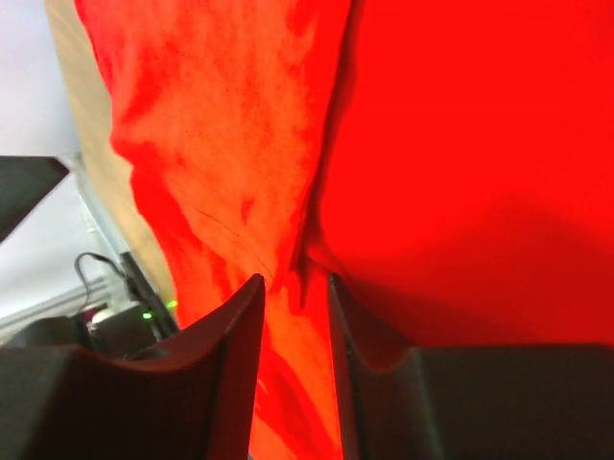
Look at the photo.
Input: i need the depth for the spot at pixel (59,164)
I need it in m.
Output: The spot at pixel (59,164) sits about 0.220m away.
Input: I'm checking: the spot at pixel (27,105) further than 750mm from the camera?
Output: no
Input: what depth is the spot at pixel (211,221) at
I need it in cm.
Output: Around 19.4cm.
